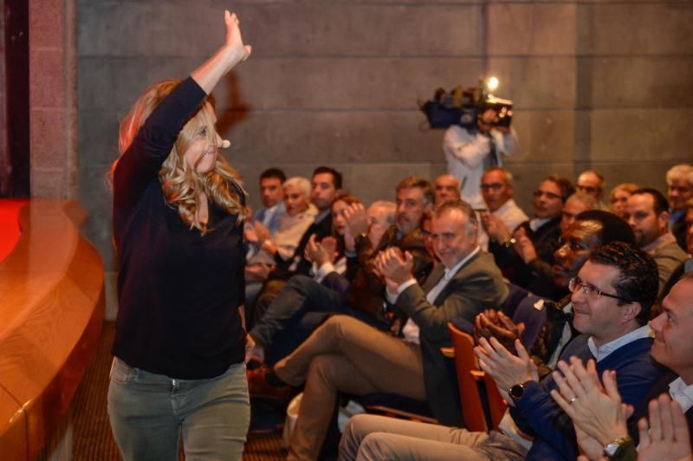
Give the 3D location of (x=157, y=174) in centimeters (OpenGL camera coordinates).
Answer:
(-48, 14, -248)

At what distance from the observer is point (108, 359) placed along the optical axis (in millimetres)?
6980

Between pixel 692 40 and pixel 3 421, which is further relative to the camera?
pixel 692 40

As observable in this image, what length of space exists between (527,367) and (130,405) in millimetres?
1146

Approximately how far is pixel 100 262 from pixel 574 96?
5898 millimetres

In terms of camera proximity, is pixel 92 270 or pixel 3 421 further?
pixel 92 270

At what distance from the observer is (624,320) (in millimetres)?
3061

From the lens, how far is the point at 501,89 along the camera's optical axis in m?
8.59

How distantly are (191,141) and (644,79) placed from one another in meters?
7.19

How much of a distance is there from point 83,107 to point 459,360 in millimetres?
5442

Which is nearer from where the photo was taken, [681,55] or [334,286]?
[334,286]

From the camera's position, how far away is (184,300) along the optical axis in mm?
2500

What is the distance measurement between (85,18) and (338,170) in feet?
8.26

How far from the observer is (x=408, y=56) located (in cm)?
861

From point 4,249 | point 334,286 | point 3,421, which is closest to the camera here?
point 3,421

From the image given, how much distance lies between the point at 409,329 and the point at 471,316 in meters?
0.41

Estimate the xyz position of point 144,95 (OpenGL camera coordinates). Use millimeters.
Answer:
(-519, 346, -2510)

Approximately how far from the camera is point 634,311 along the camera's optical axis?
3070 mm

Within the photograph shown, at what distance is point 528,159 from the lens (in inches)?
344

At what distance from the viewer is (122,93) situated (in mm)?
8367

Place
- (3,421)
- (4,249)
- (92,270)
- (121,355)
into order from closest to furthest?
(3,421) → (121,355) → (92,270) → (4,249)

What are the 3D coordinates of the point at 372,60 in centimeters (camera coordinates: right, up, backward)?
(22, 149, -859)

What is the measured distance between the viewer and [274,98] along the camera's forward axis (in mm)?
8547
